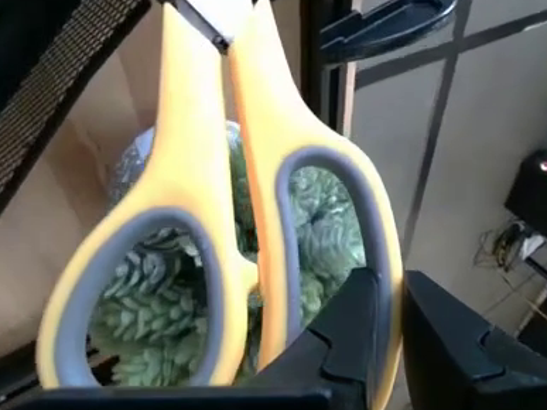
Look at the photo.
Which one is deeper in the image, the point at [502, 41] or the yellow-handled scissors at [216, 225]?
The point at [502, 41].
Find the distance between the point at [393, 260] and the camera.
10.0 cm.
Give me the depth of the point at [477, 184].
253.1 cm.
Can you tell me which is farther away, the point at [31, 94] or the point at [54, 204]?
The point at [54, 204].
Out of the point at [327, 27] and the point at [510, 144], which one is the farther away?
The point at [510, 144].
